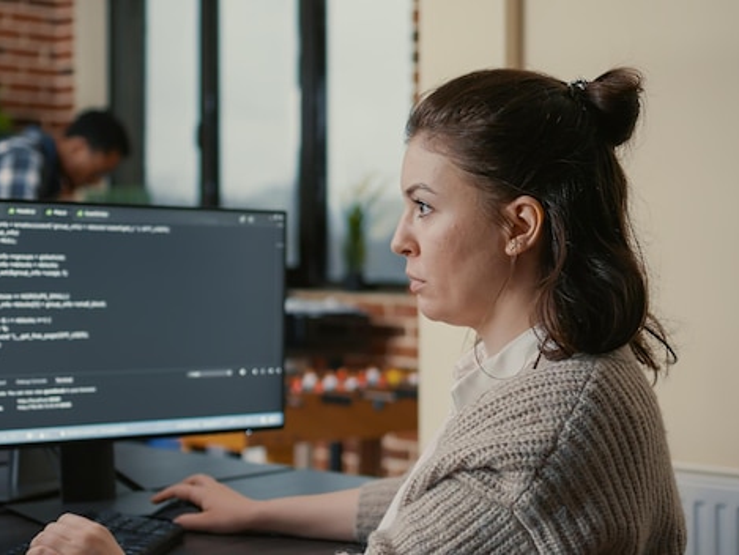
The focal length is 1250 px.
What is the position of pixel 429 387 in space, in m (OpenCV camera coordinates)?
(0.12, 0.21, 2.41)

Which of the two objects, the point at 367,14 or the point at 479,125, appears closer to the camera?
the point at 479,125

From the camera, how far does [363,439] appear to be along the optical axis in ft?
12.0

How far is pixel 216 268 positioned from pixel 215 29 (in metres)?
4.11

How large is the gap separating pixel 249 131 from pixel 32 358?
3964 mm

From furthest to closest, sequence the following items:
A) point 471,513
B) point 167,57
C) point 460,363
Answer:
point 167,57 → point 460,363 → point 471,513

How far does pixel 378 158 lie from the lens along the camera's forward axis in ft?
16.3

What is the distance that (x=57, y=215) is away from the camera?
1.73m

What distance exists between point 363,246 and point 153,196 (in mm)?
1576

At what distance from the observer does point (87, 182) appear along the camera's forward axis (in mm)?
4981

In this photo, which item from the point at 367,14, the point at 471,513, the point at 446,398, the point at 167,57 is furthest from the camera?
the point at 167,57

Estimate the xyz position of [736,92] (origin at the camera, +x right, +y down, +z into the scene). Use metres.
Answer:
(0.60, -0.30, 2.04)

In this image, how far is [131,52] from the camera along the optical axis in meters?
6.37

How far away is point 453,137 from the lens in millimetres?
1345

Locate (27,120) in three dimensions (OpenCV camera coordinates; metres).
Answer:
(-1.69, -0.77, 6.21)

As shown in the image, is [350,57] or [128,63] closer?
[350,57]

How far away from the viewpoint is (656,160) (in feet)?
7.03

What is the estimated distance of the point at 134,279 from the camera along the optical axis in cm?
180

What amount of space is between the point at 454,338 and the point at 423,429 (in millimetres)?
230

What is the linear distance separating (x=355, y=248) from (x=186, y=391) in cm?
318

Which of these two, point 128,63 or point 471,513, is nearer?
point 471,513

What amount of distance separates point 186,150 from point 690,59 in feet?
13.7

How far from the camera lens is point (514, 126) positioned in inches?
52.0
